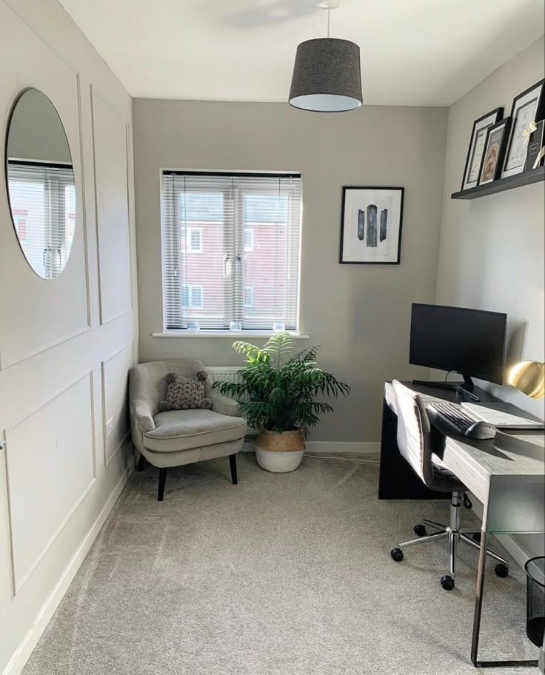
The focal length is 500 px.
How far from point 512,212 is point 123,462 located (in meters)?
2.45

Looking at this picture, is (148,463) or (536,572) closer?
(536,572)

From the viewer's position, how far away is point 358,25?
2.15 metres

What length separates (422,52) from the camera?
238 centimetres

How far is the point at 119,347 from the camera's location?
2.92m

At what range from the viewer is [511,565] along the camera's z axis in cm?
223

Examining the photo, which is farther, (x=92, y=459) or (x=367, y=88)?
(x=367, y=88)

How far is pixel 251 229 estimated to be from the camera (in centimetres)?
339

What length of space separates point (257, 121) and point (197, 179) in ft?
1.76

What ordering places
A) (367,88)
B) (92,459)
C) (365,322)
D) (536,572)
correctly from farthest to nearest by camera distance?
(365,322) → (367,88) → (92,459) → (536,572)

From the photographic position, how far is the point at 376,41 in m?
2.29

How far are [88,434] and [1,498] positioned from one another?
834 millimetres

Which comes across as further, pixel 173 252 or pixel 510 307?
pixel 173 252

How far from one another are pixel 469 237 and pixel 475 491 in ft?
4.62

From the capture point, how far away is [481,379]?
2.32 m

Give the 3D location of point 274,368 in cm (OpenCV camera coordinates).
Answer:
(1, 21, 334)

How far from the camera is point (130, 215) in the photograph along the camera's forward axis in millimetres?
3158

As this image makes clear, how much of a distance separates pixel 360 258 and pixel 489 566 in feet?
6.40

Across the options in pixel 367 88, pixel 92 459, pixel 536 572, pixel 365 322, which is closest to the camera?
pixel 536 572

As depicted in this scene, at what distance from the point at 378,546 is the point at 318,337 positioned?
57.2 inches

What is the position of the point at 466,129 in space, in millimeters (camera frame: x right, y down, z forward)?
(1082, -1160, 2775)

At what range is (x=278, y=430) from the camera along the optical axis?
124 inches

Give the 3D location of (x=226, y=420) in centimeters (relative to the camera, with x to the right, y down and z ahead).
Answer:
(-27, 49, 293)
